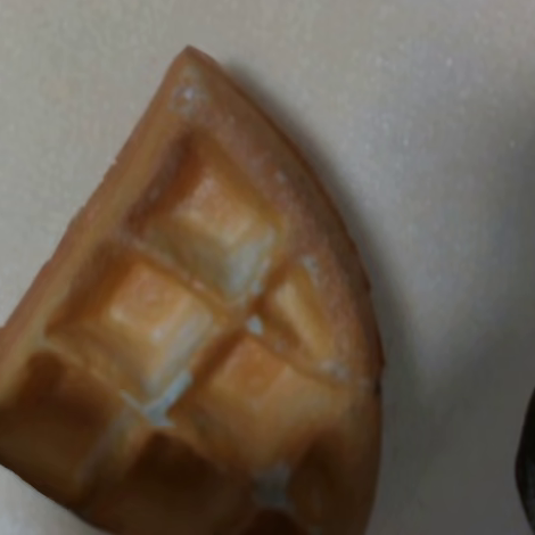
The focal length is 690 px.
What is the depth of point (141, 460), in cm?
12.2
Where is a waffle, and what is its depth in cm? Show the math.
Position in the image: (179, 381)
Opposite edges: (64, 235), (378, 448)
Apparent size = √((378 − 64)² + (448 − 235)²) = 379 px
Actual size ≈ 6.7 cm
Depth = focal length × actual size ÷ apparent size = 690 × 6.7 ÷ 379 = 12.2 cm
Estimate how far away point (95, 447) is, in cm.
12.2
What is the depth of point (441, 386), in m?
0.159
